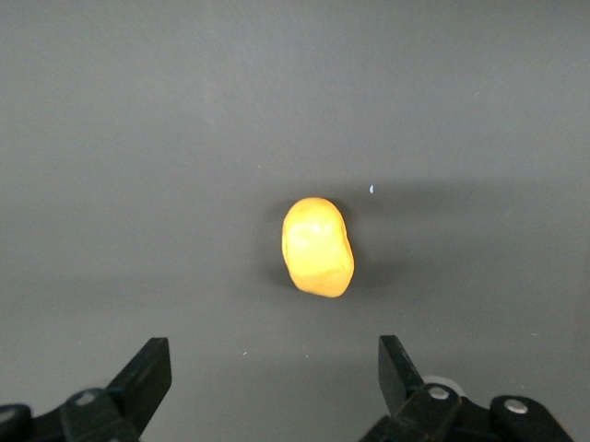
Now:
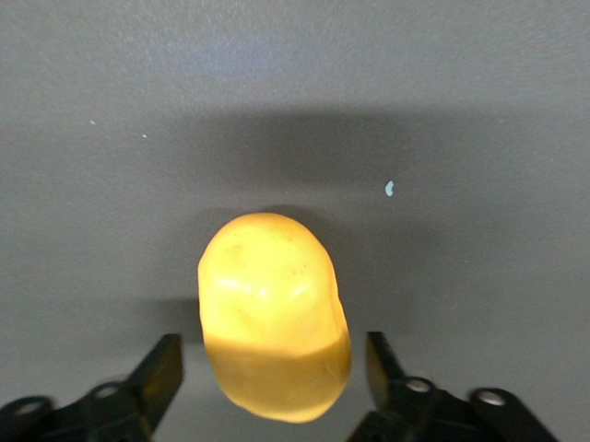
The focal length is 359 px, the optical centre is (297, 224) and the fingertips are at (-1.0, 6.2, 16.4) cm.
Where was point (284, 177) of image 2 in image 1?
[323, 177]
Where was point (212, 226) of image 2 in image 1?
[287, 208]
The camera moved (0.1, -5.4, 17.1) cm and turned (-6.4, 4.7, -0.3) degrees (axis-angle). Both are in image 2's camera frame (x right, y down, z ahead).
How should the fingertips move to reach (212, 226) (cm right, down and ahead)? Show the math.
Match in image 1: (287, 208)
Lens distortion: small
Without the rotation = (287, 208) rotated by (6.4, -4.7, 0.3) degrees = (257, 167)
Shift in y = 167 − 226 = -59 px
Pixels from centre = 167 − 224 = -57 px
Depth = (focal length × move down − pixels from centre × move ahead) / shift = (359 × (-5.4) − (-57) × 17.1) / (-59) = (-1938.6 − (-974.7)) / (-59) = -963.9 / (-59) = 16.3 cm
Right of the camera = (x − centre x) × depth / focal length = (212 − 297) × 16.3 / 359 = -3.9 cm
Down from the camera = (y − centre y) × depth / focal length = (226 − 224) × 16.3 / 359 = 0.1 cm
From the fingertips = (right, down, depth) − fingertips = (-3.9, 0.1, 16.3) − (-1.0, 6.2, 16.4) = (-2.9, -6.1, -0.1) cm
Between the fingers? no
